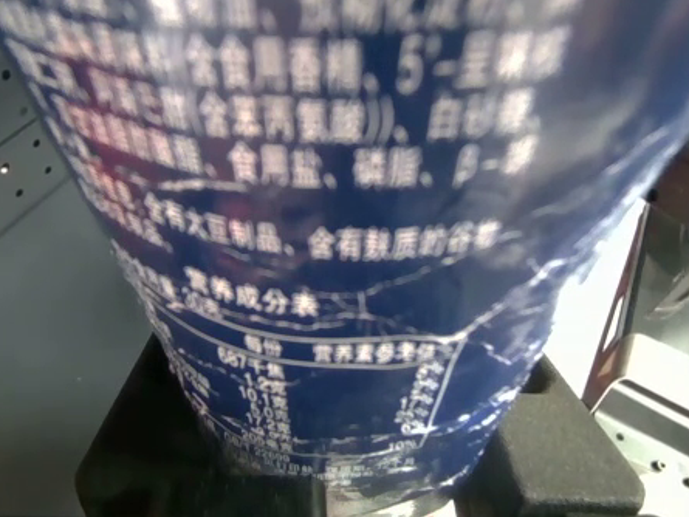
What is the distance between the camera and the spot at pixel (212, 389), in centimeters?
5.9 centimetres
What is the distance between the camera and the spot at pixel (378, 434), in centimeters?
6.1 centimetres
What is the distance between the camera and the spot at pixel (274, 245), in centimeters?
4.1 centimetres
